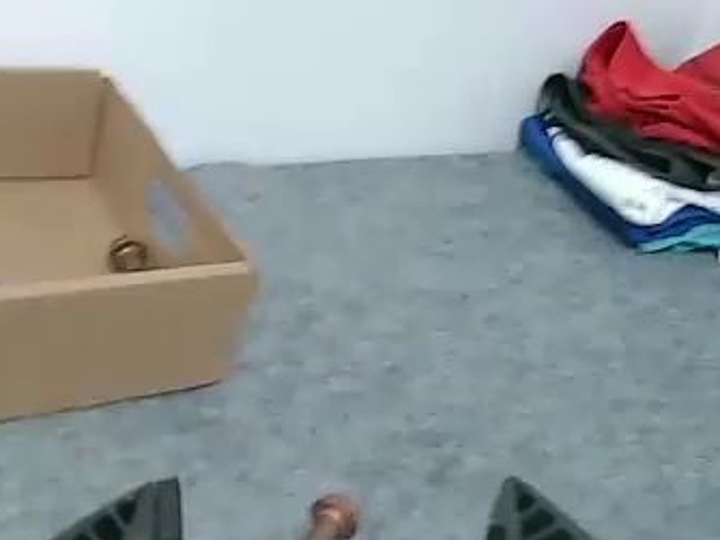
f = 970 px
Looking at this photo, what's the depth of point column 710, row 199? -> about 0.685 metres
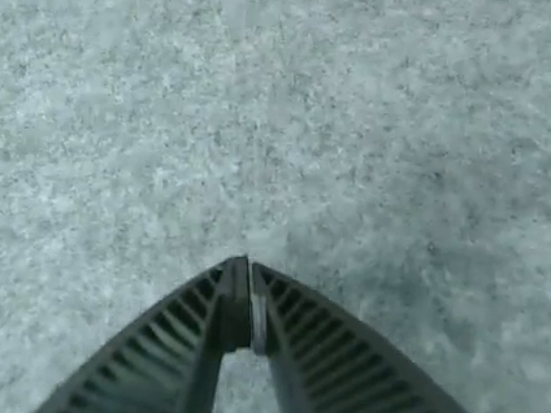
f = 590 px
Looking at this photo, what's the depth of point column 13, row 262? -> about 0.187 metres
